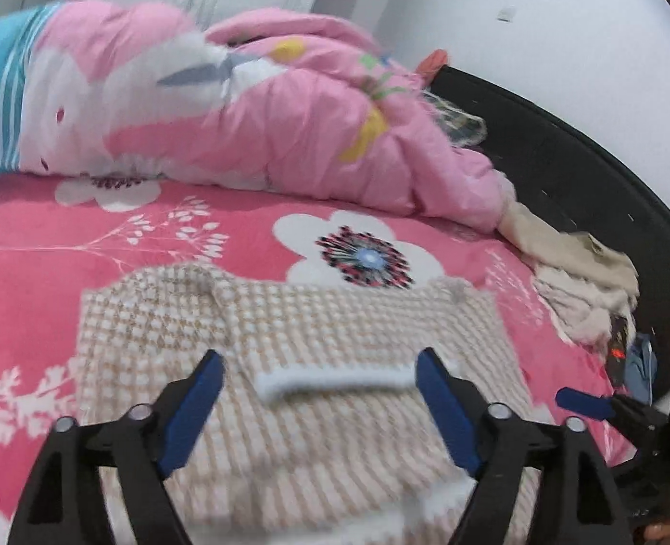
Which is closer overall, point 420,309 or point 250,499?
point 250,499

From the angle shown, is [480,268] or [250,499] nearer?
[250,499]

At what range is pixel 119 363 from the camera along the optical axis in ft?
0.494

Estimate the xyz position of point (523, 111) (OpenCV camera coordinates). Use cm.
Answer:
(72.0, -60.6, 82.7)

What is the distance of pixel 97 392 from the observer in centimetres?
12.7

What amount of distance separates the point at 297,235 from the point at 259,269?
3.58 inches

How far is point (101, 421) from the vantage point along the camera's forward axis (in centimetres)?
12.0

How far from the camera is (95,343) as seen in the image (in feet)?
0.500

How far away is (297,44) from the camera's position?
40.5 centimetres

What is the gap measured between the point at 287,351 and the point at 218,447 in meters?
0.083

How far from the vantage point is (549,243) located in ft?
1.907

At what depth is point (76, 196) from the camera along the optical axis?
30.9 cm

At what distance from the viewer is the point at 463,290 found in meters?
0.350

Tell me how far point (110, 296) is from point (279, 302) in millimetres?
145

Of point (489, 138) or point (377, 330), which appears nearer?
point (377, 330)

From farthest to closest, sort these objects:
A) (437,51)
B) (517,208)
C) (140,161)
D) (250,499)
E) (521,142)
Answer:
(437,51)
(521,142)
(517,208)
(140,161)
(250,499)

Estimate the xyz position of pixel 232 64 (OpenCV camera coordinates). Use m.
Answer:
(-0.141, -0.295, 0.324)

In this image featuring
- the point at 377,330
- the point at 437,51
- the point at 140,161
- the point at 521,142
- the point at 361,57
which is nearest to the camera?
the point at 377,330

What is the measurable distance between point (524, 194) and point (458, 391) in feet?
3.471

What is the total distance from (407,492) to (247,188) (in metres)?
0.442

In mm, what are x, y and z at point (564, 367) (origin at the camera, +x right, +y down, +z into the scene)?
(396, 159, 373)

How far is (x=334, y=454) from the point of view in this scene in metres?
0.175

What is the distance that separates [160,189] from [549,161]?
1.090m
